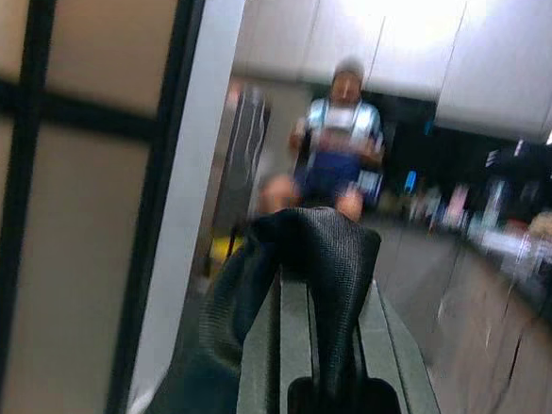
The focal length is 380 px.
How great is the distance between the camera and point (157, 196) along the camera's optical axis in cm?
102.0

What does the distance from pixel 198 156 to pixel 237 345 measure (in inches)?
42.64

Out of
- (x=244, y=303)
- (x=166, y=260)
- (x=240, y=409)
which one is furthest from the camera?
(x=166, y=260)

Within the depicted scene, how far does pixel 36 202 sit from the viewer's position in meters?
0.837

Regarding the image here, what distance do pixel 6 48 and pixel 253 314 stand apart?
0.874 metres

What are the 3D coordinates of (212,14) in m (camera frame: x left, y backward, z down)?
(0.172, -1.039, -0.524)

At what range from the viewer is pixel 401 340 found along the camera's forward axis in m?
0.073

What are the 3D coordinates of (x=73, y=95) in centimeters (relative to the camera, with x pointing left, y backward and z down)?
(45.2, -84.9, -24.8)

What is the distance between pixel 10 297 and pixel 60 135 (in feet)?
1.259

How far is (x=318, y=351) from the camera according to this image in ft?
0.238

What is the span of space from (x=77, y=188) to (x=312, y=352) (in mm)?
956

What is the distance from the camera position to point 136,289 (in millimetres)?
1045

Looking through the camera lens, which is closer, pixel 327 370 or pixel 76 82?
pixel 327 370

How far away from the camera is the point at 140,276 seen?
1042 mm

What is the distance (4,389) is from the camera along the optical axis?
87.4 cm

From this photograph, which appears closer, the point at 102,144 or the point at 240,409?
the point at 240,409

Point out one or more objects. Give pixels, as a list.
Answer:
- person (336, 141)

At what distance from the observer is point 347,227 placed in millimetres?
91
